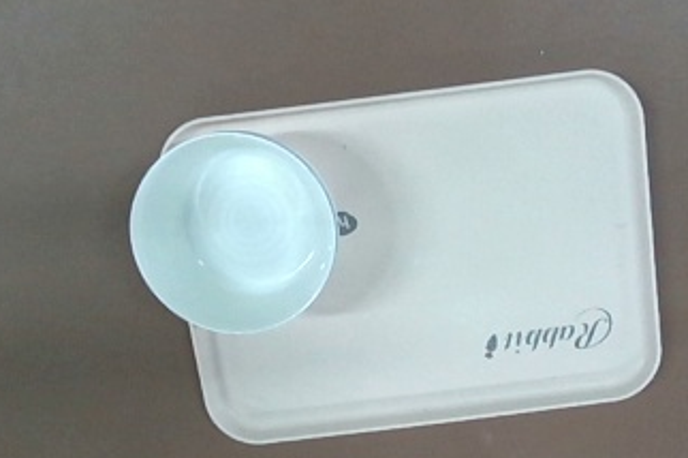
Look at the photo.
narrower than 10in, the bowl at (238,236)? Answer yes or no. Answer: yes
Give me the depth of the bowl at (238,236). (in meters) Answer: 0.520m, roughly.
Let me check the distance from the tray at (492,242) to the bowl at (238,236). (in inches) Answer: The distance is about 6.4in.
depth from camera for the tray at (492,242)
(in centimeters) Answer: It's about 54.1cm away.
